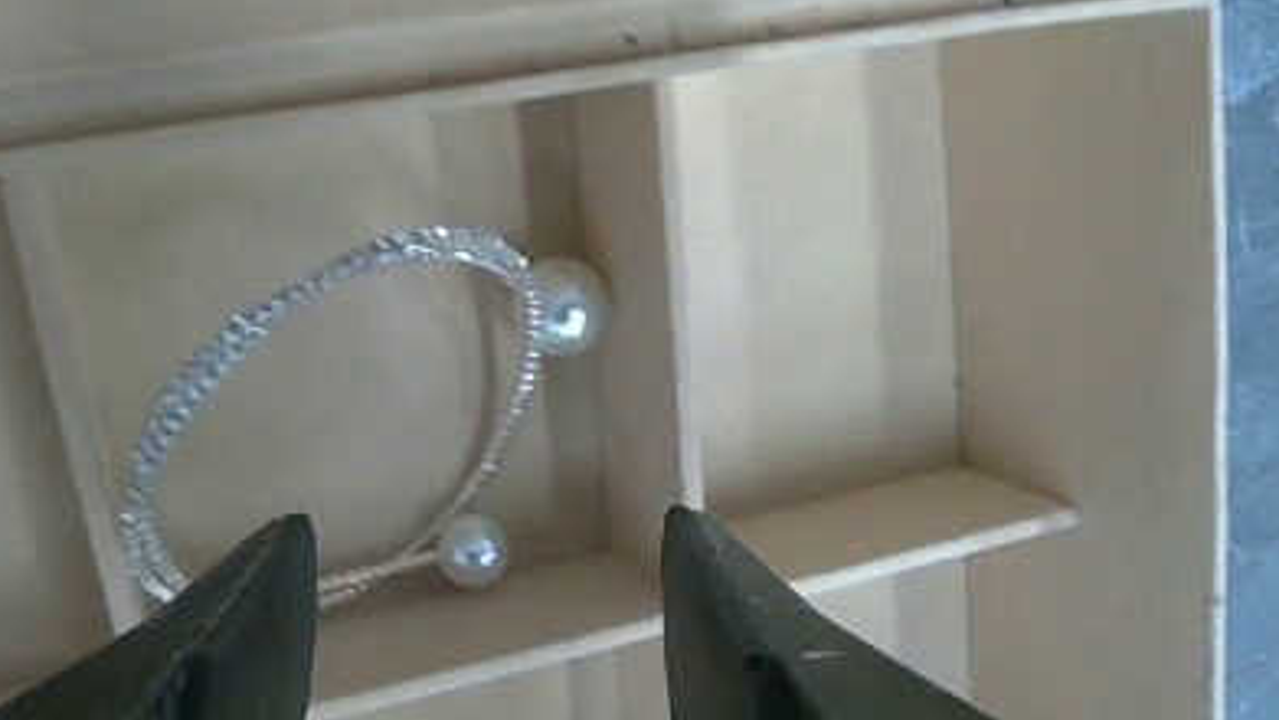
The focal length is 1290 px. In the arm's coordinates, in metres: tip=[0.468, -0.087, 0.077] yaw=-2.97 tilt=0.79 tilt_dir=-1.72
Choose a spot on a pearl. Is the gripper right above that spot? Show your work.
Pearl: at (570, 286)
Going straight down, the gripper lands at: (380, 458)
Offset right in the picture ≈ 0.028 m
Offset up in the picture ≈ 0.028 m
Picture right, in the arm's axes = (cos(yaw), sin(yaw)) = (cos(-2.97), sin(-2.97)) = (-0.985, -0.171)
Picture up, in the arm's axes = (-sin(yaw), cos(yaw)) = (0.171, -0.985)
Move = offset right × picture right + offset up × picture up = 0.028 × (-0.985, -0.171) + 0.028 × (0.171, -0.985) = (-0.023, -0.032) m
New position = tip + move = (0.468, -0.087) + (-0.023, -0.032) = (0.445, -0.119) m
Length of the move = √((-0.023)² + (-0.032)²) = 0.039 m
Lined up (within 0.02 m)? 0.039 ≥ 0.02, so no
